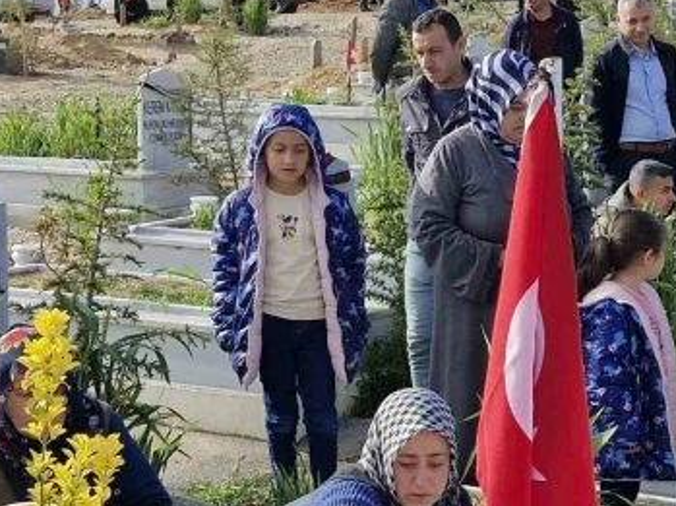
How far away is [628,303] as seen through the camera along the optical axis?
5615 mm

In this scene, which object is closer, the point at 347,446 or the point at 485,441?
the point at 485,441

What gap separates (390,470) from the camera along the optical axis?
14.6 feet

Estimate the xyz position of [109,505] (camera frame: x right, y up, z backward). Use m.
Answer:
(-0.66, -0.73, -5.25)

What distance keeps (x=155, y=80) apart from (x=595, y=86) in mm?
3919

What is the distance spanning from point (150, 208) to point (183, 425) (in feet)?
14.5

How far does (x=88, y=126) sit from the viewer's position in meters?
13.3

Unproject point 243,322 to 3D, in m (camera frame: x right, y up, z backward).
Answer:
(-0.35, -0.26, -6.62)

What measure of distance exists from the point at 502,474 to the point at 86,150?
10.4 meters

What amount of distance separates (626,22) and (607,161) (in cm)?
72

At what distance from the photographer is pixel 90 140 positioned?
1309 cm

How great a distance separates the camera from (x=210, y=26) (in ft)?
37.9

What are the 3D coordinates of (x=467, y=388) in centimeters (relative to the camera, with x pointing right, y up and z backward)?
(46, -48, -637)

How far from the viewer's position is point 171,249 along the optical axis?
1039 cm

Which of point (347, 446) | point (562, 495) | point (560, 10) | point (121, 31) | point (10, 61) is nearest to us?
point (562, 495)

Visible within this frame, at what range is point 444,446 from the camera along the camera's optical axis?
4444 millimetres

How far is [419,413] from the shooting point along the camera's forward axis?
4367mm

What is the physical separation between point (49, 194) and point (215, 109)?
5.28m

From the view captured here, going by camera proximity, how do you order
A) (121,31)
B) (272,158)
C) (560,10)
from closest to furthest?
1. (272,158)
2. (560,10)
3. (121,31)

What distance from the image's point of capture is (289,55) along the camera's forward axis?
2547 centimetres

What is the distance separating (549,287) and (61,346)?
1.24 m

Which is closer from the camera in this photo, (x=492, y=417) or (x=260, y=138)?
(x=492, y=417)

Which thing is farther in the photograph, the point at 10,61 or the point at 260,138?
the point at 10,61
